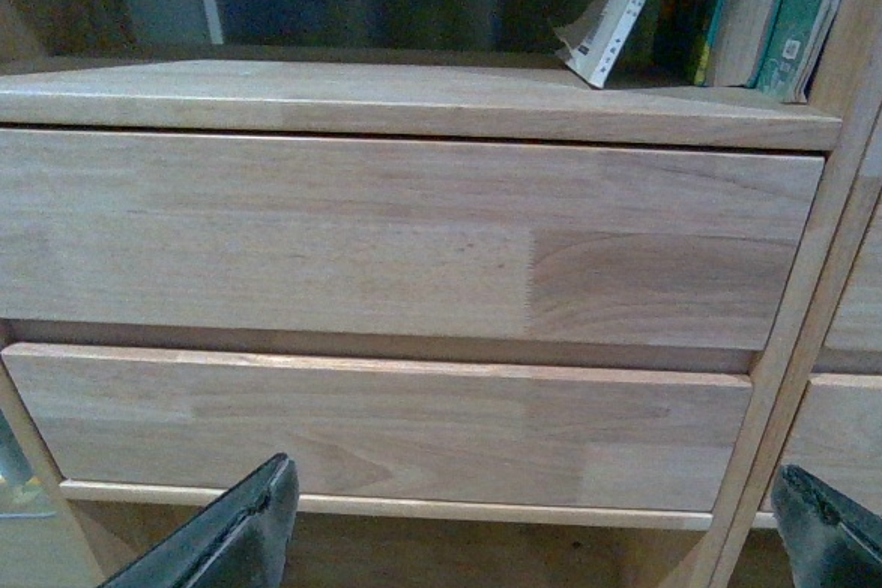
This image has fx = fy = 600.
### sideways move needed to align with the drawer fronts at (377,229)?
7.2 cm to the left

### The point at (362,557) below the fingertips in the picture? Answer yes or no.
Yes

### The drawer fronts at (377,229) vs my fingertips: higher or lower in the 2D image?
Higher

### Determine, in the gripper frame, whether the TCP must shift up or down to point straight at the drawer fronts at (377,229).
Down

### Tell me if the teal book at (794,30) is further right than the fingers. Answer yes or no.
Yes

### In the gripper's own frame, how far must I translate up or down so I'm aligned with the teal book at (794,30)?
6.0 cm up

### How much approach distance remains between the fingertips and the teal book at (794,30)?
34.3 cm

